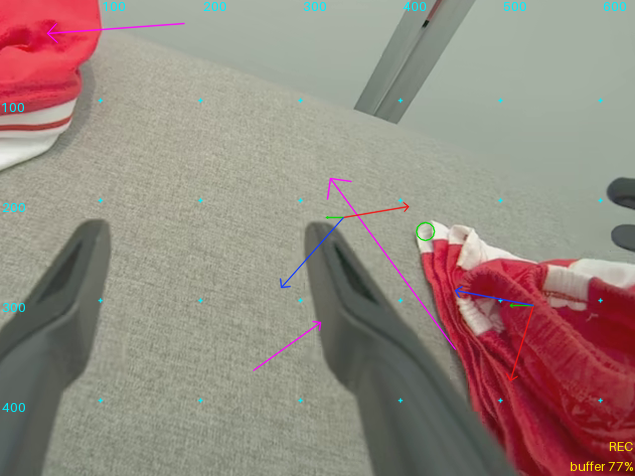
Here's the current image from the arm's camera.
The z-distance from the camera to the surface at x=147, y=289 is 21 cm.
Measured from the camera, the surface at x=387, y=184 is 36 cm away.
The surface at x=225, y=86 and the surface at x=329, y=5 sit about 37 cm from each other.
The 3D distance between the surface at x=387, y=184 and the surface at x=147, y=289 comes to 20 cm.
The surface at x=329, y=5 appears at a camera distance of 68 cm.
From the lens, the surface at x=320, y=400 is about 21 cm away.
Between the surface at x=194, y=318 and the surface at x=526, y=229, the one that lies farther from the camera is the surface at x=526, y=229.
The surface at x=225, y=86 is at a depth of 38 cm.
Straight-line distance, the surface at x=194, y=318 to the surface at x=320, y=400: 6 cm.
